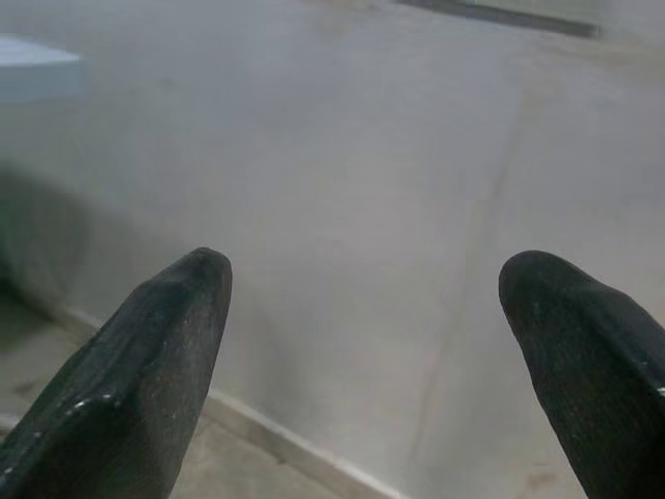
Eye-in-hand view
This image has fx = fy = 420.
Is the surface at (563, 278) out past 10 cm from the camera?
No
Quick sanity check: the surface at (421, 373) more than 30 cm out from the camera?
Yes
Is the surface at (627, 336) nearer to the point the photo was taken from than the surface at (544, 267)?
Yes
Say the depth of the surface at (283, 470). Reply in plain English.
Seen from the camera, the surface at (283, 470) lies at a depth of 86.5 cm.
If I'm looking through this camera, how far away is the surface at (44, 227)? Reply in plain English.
In camera coordinates, the surface at (44, 227) has a depth of 89.6 cm.
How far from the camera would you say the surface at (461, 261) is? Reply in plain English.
The range from the camera to the surface at (461, 261) is 49.7 cm.
